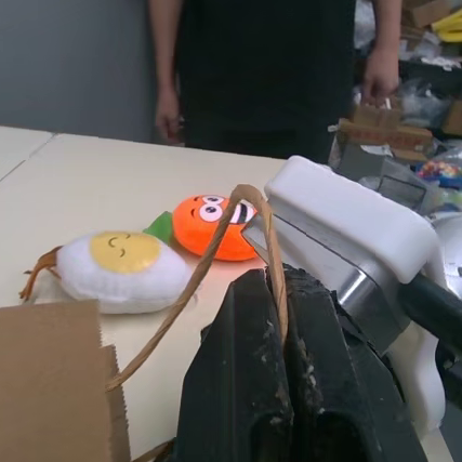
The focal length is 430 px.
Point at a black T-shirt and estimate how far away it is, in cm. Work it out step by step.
Pixel: (264, 52)
Opposite edges: (176, 58), (352, 58)
Apparent size = 352 - 176 = 176 px
Physical size ≈ 36.2 cm
Distance from the camera = focal length × physical size / apparent size = 430 × 36.2 / 176 = 88.4 cm
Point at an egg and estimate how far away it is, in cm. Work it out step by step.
Pixel: (127, 271)
Opposite edges: (123, 232), (123, 313)
Apparent size = 313 - 232 = 81 px
Physical size ≈ 5.7 cm
Distance from the camera = focal length × physical size / apparent size = 430 × 5.7 / 81 = 30.3 cm
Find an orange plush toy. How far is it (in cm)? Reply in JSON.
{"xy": [197, 214], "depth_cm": 35.6}
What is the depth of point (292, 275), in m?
0.081
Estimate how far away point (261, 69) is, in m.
0.857
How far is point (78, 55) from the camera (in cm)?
85.0
